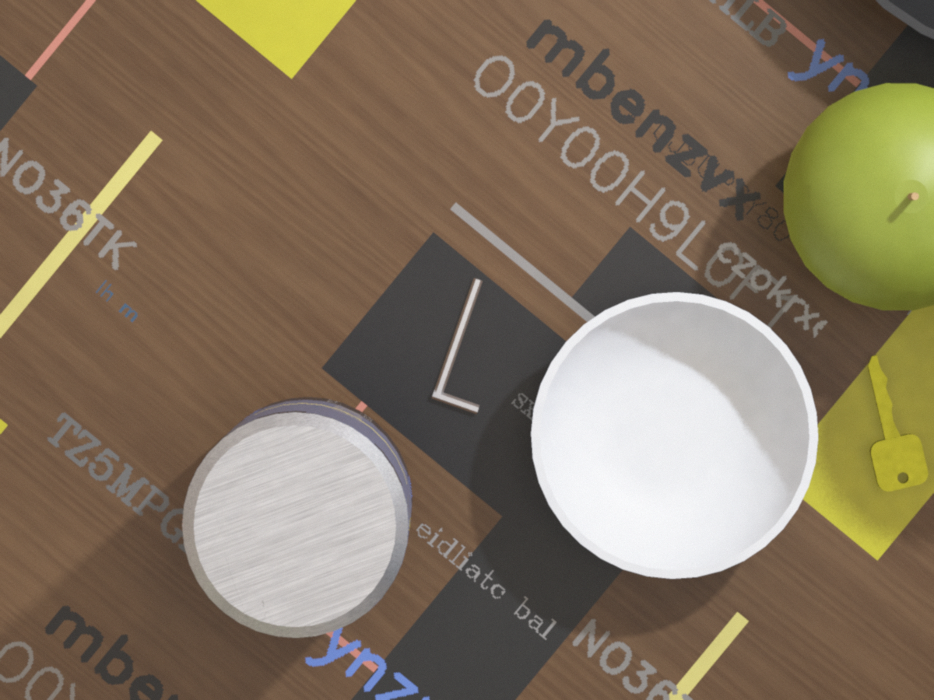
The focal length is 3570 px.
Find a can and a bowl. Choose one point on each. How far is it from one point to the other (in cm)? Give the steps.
Can: at (299, 518), depth ≈ 116.5 cm
Bowl: at (674, 435), depth ≈ 127.0 cm
Offset in the image plane ≈ 13.1 cm
Depth offset = 127.0 - 116.5 = 10.5 cm
Straight-line distance = sqrt(offset in the image plane^2 + depth offset^2) = sqrt(13.1^2 + 10.5^2) = 16.8 cm
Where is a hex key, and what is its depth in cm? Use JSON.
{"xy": [454, 351], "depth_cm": 127.0}
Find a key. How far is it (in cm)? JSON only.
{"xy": [893, 445], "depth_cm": 127.2}
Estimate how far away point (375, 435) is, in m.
1.208
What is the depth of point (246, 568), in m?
1.165
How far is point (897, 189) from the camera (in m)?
1.199
